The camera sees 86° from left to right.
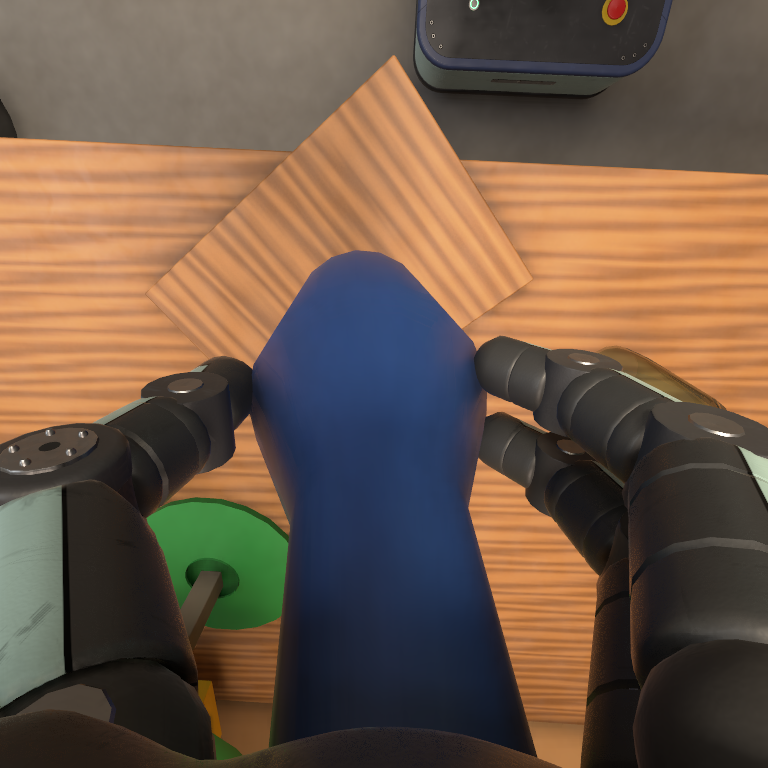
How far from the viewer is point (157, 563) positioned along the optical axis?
7.1cm

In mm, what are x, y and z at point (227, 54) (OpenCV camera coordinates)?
(-401, -844, 1051)

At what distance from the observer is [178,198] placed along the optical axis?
42.2 cm

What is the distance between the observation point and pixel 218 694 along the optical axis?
757 millimetres

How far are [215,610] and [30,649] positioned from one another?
27.95 inches

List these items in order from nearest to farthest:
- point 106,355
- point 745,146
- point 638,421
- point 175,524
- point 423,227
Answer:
point 638,421
point 423,227
point 106,355
point 175,524
point 745,146

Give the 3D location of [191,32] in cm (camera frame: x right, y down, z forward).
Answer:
(-48.6, -88.7, 103.6)

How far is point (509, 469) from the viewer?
143 mm

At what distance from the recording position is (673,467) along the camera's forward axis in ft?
0.241

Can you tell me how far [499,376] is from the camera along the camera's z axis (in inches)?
5.25

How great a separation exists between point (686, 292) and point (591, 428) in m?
0.447

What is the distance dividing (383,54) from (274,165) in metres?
0.891

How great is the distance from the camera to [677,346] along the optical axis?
1.523 feet

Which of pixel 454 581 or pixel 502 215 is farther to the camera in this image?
pixel 502 215

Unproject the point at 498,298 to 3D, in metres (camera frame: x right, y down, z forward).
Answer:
(0.121, -0.090, 0.432)

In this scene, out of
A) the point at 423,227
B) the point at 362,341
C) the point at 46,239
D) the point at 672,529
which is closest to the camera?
the point at 672,529

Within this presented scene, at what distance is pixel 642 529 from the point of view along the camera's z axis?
67 mm

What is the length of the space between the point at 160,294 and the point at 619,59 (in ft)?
3.196

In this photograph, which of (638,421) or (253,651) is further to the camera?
(253,651)

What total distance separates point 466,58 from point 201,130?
2.387ft

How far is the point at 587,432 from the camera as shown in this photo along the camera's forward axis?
4.14 inches

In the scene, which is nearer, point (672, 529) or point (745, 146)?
point (672, 529)

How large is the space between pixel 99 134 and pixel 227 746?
4.683ft
